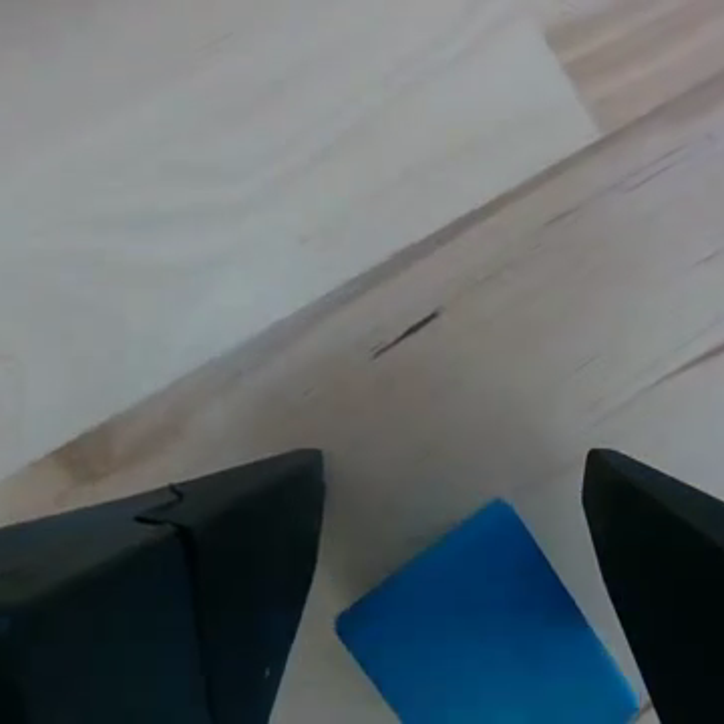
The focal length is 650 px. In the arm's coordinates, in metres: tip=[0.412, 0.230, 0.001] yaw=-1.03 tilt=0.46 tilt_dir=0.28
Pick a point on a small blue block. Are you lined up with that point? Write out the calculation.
Small blue block: pixel (487, 616)
Spot straight below the gripper: (445, 481)
Error right in the picture ≈ 0.003 m
Error up in the picture ≈ -0.020 m
Picture right, in the arm's axes = (cos(yaw), sin(yaw)) = (cos(-1.03), sin(-1.03)) = (0.515, -0.857)
Picture up, in the arm's axes = (-sin(yaw), cos(yaw)) = (0.857, 0.515)
Move = error right × picture right + error up × picture up = 0.003 × (0.515, -0.857) + (-0.020) × (0.857, 0.515) = (-0.016, -0.013) m
Goal = tip + move = (0.412, 0.230) + (-0.016, -0.013) = (0.396, 0.217) m
Length of the move = √((-0.016)² + (-0.013)²) = 0.021 m
Lined up (within 0.02 m)? 0.021 ≥ 0.02, so no
